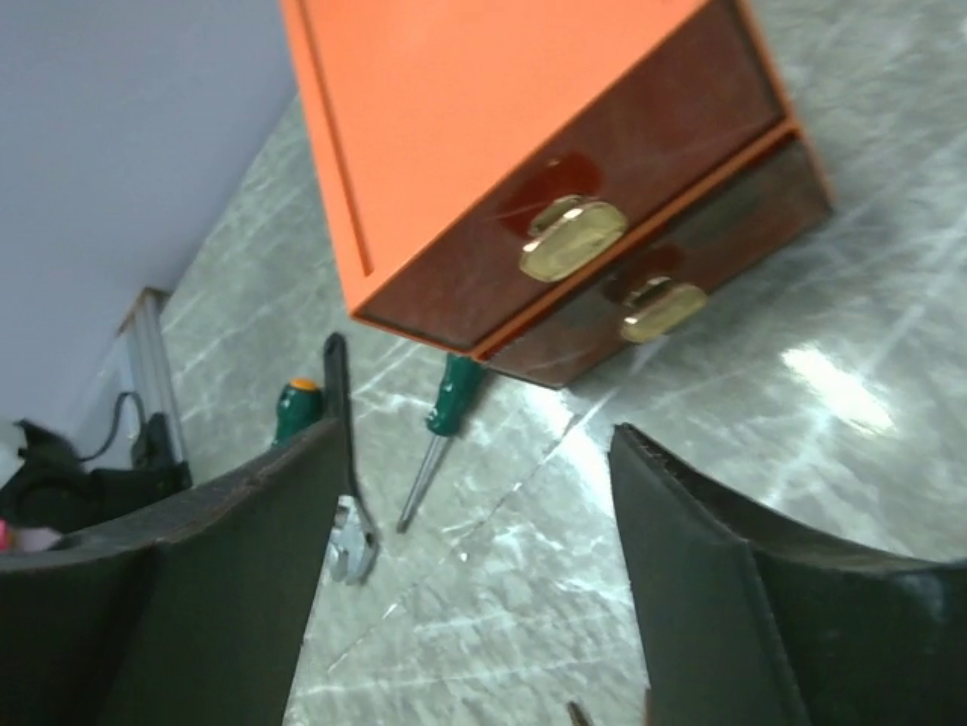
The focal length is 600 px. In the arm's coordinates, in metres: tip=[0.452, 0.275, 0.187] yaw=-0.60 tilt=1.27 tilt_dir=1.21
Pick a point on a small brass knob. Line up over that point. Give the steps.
Small brass knob: at (576, 227)
Where the gripper would land: (706, 487)
Gap right in the image ≈ 0.005 m, after correcting for the viewing angle (in raw pixels, the point is left of the landing spot)
Gap up in the image ≈ 0.079 m
Image right, in the arm's axes = (cos(yaw), sin(yaw)) = (cos(-0.60), sin(-0.60)) = (0.825, -0.565)
Image up, in the arm's axes = (-sin(yaw), cos(yaw)) = (0.565, 0.825)
Move = gap right × image right + gap up × image up = 0.005 × (0.825, -0.565) + 0.079 × (0.565, 0.825) = (0.049, 0.062) m
New position = tip + move = (0.452, 0.275) + (0.049, 0.062) = (0.501, 0.337) m
Distance to move = √(0.049² + 0.062²) = 0.079 m
Lined up to begin with (within 0.02 m)? 0.079 ≥ 0.02, so no
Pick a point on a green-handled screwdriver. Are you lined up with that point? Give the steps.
Green-handled screwdriver: at (464, 374)
Where the gripper would land: (706, 487)
Gap right in the image ≈ -0.133 m
Gap up in the image ≈ 0.074 m
Image right, in the arm's axes = (cos(yaw), sin(yaw)) = (cos(-0.60), sin(-0.60)) = (0.825, -0.565)
Image up, in the arm's axes = (-sin(yaw), cos(yaw)) = (0.565, 0.825)
Move = gap right × image right + gap up × image up = -0.133 × (0.825, -0.565) + 0.074 × (0.565, 0.825) = (-0.068, 0.136) m
New position = tip + move = (0.452, 0.275) + (-0.068, 0.136) = (0.384, 0.411) m
Distance to move = √((-0.068)² + 0.136²) = 0.152 m
Lined up (within 0.02 m)? 0.152 ≥ 0.02, so no
